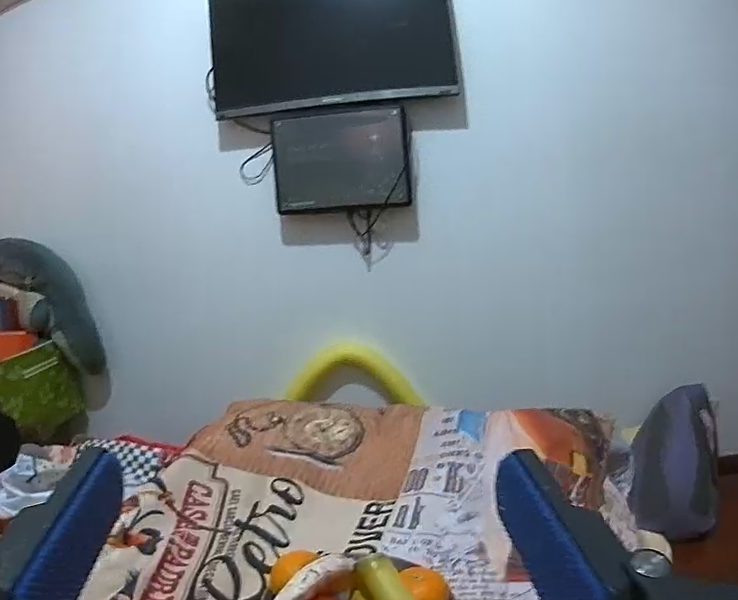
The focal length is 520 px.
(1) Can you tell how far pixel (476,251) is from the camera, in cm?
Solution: Approximately 151.3 centimeters
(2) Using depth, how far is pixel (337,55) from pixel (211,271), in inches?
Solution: Approximately 30.7 inches
